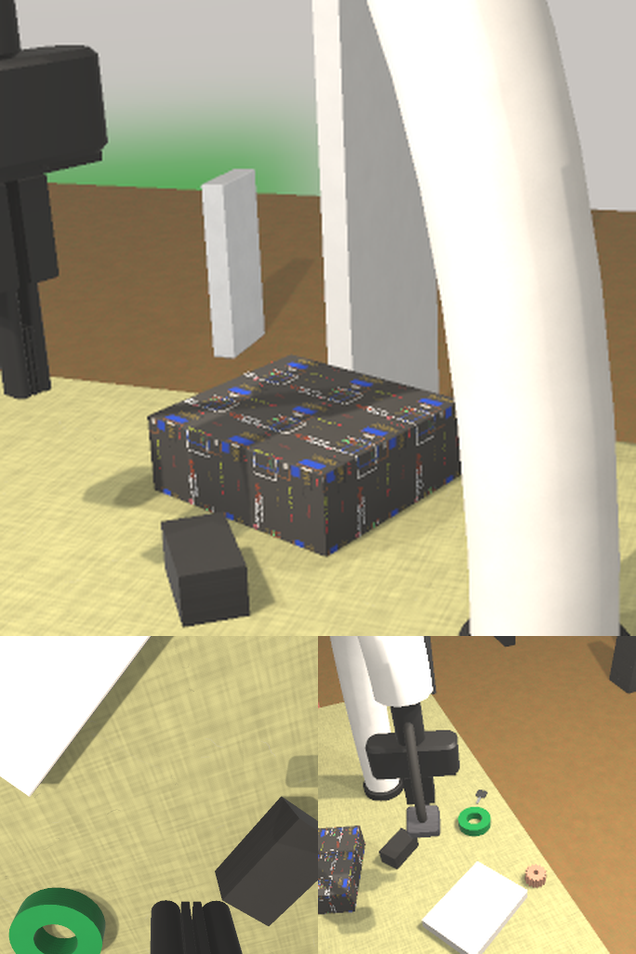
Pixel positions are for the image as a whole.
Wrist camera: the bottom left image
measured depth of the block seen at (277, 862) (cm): 21
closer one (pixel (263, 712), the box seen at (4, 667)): box seen at (4, 667)
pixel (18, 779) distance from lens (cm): 20
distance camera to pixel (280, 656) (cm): 20
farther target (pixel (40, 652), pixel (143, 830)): pixel (143, 830)
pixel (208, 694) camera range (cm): 21
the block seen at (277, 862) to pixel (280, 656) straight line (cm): 11
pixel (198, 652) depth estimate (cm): 20
